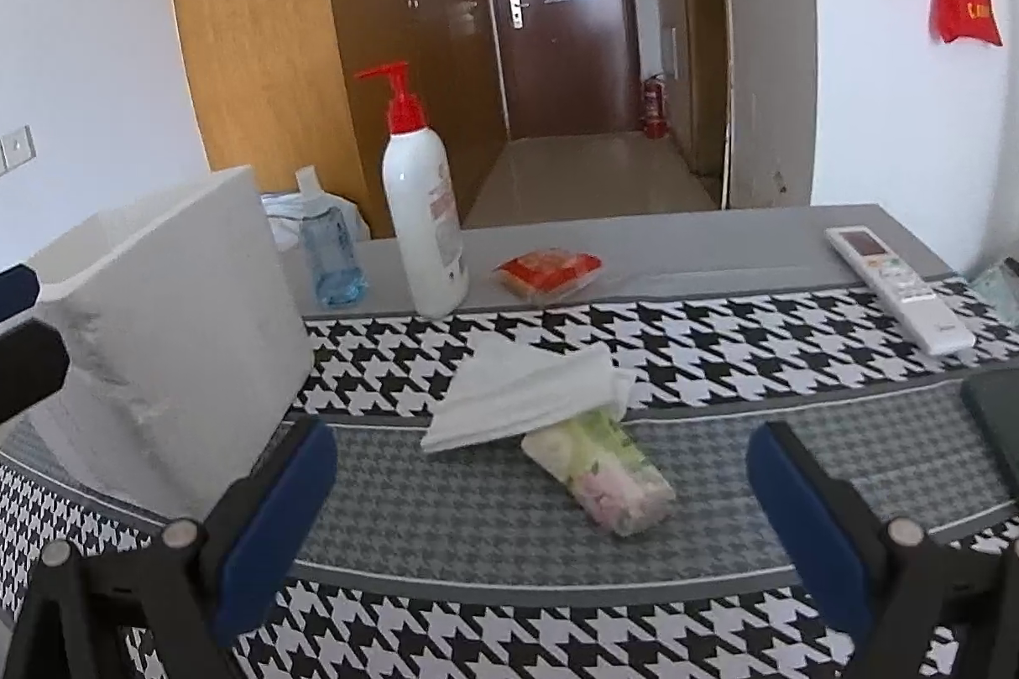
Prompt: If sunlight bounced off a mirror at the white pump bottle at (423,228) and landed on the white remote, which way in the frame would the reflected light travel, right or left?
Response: right

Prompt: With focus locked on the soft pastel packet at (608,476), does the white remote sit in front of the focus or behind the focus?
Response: behind the focus

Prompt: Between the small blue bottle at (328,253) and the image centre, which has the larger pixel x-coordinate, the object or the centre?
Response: the centre

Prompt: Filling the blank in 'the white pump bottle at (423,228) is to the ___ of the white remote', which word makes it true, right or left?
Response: left

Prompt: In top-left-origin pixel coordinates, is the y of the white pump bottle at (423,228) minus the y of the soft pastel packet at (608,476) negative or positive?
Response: negative

